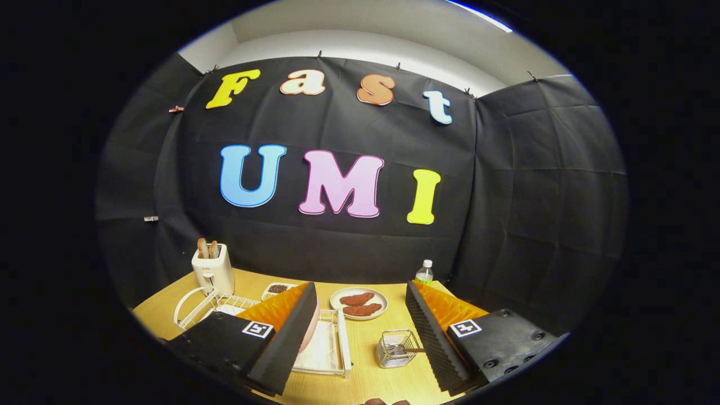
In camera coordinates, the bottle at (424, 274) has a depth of 543 millimetres.
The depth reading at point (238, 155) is 631 millimetres.
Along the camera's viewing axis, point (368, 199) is 795 millimetres out.
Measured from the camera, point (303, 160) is 711 millimetres away.
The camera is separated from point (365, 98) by 745 millimetres.
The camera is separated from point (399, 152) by 810 millimetres.
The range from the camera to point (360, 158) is 766 millimetres.
